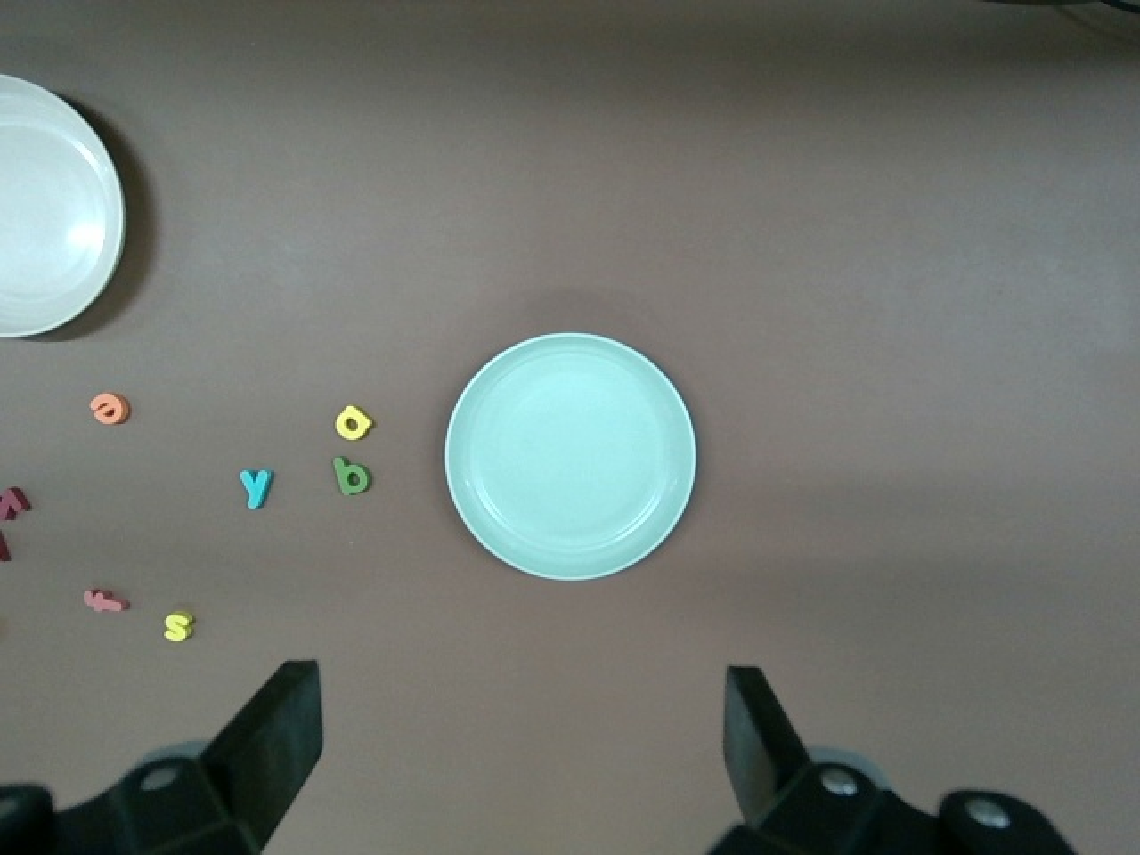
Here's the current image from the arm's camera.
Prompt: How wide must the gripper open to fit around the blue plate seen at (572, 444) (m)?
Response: About 0.199 m.

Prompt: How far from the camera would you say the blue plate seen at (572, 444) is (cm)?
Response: 56.5 cm from the camera.

